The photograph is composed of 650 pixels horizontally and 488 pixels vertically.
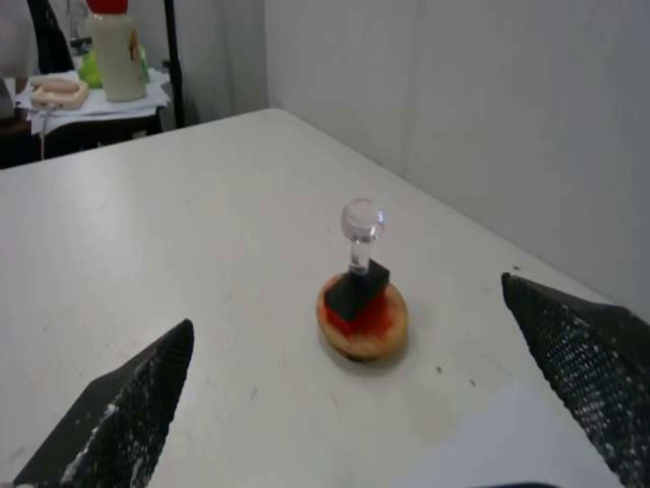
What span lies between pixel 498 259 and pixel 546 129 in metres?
0.093

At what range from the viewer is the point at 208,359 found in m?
0.230

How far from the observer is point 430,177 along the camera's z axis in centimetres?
38.5

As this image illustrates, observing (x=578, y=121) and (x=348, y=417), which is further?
(x=578, y=121)

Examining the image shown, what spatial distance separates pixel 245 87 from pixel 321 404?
0.696 metres

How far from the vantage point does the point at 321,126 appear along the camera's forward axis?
53.0 cm

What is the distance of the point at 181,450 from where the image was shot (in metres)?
0.187

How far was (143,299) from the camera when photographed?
26.8 cm

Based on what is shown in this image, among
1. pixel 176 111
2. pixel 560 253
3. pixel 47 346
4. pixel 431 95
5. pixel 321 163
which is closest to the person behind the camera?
pixel 47 346

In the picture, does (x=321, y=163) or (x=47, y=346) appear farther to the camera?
(x=321, y=163)

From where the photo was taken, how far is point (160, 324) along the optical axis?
253mm

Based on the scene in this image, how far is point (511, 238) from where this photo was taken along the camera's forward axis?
32.5 centimetres

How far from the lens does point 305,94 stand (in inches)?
21.50

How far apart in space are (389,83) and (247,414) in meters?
0.326

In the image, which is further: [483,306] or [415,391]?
[483,306]

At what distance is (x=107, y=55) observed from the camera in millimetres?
696

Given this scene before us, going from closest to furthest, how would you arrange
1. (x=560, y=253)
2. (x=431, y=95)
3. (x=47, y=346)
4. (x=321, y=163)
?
(x=47, y=346)
(x=560, y=253)
(x=431, y=95)
(x=321, y=163)

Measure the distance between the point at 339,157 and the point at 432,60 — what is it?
158mm

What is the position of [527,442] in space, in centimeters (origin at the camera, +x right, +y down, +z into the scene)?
(12.0, 8.7, 19.3)

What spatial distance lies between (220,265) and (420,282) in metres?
0.180

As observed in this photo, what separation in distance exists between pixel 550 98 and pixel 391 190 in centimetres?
17.4

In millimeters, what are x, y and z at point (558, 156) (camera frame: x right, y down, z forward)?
(197, -57, 276)

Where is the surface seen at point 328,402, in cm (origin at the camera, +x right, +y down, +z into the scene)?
(0.2, 7.5, 21.0)
